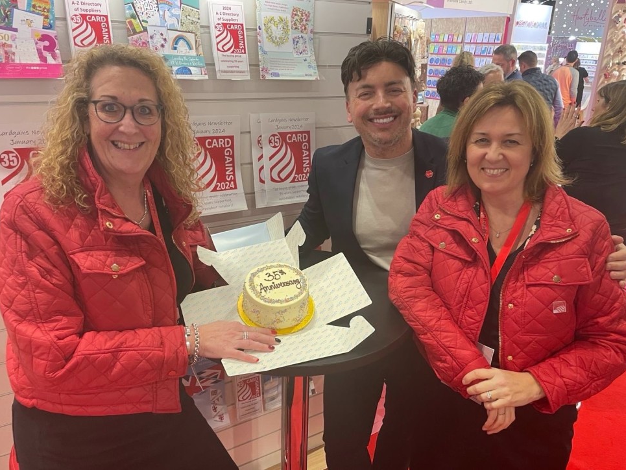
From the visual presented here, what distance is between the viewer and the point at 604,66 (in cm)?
523

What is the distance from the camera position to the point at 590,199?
3203 mm

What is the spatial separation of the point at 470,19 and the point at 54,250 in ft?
23.9

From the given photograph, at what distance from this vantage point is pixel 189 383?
6.91 feet

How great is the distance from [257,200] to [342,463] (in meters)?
1.22

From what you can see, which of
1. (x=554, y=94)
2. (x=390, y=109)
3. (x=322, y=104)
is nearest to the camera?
(x=390, y=109)

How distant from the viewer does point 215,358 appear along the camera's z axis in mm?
1189

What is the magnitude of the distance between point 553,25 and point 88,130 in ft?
23.5

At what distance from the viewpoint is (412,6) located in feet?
7.56

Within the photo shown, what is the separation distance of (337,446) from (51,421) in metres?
1.14

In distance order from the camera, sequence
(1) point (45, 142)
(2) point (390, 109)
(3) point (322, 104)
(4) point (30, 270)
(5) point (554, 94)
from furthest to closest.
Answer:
(5) point (554, 94) → (3) point (322, 104) → (2) point (390, 109) → (1) point (45, 142) → (4) point (30, 270)

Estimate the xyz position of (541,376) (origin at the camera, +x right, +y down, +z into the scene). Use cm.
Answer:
(62, 38, 120)

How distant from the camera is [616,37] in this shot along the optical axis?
5.04 m

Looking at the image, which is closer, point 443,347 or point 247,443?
point 443,347

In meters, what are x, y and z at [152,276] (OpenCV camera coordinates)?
(-0.47, 0.12, 1.29)

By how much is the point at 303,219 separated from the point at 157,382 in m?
0.97

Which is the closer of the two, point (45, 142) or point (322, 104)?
point (45, 142)

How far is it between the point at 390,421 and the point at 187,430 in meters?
0.87

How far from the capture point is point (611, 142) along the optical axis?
118 inches

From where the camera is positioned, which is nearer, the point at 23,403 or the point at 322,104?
the point at 23,403

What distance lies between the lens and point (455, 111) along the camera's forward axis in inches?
121

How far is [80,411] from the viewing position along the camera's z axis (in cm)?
124

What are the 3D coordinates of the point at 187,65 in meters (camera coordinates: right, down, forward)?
(-0.49, -0.65, 1.72)
